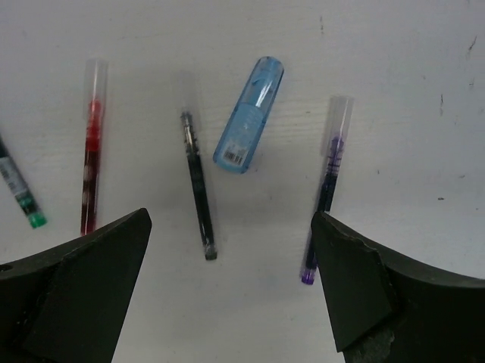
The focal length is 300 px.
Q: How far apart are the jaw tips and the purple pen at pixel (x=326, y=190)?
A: 96 millimetres.
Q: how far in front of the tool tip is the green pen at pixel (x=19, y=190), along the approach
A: 57 millimetres.
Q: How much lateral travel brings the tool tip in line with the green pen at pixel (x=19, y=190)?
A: Left: 165 millimetres.
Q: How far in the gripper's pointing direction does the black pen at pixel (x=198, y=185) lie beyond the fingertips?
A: 56 millimetres.
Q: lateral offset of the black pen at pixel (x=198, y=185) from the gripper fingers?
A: Left: 26 millimetres.
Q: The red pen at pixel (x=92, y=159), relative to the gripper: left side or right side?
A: Left.
